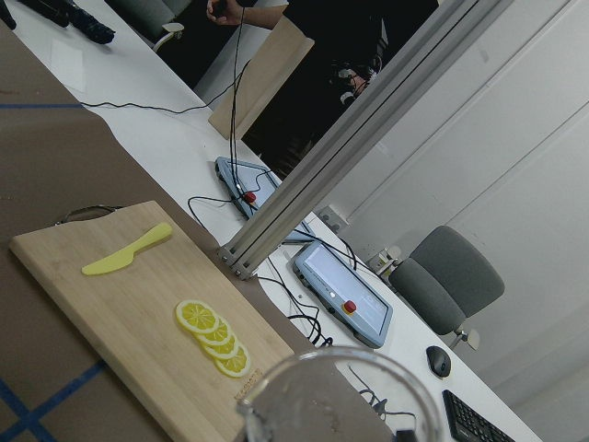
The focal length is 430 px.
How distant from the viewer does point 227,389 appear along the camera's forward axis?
51.5 cm

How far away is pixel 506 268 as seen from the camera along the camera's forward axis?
2.427 m

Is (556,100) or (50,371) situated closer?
(50,371)

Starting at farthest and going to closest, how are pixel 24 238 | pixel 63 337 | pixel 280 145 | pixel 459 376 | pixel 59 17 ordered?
1. pixel 280 145
2. pixel 459 376
3. pixel 59 17
4. pixel 24 238
5. pixel 63 337

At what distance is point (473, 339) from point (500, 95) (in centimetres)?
124.9

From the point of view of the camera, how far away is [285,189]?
63.9 centimetres

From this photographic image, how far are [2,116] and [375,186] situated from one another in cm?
213.4

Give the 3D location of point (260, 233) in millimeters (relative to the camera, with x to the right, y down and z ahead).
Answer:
(-55, 22, 670)

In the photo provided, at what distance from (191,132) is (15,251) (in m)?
0.809

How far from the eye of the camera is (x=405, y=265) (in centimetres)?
214.2

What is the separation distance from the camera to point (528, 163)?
2.248m

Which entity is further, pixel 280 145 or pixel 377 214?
pixel 377 214

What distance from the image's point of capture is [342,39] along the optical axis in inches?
45.83

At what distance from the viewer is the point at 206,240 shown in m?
0.710

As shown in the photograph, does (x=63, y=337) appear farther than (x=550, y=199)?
No

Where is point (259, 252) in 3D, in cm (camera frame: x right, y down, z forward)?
(-5.8, 5.3, 68.0)

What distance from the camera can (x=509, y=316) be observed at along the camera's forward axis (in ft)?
8.165

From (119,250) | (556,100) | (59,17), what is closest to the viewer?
(119,250)

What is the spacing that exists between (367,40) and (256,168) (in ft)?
1.542

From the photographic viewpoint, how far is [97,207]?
607 millimetres

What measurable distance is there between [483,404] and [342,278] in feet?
1.896

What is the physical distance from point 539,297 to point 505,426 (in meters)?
1.411

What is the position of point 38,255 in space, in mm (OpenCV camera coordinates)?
(-286, 40, 471)
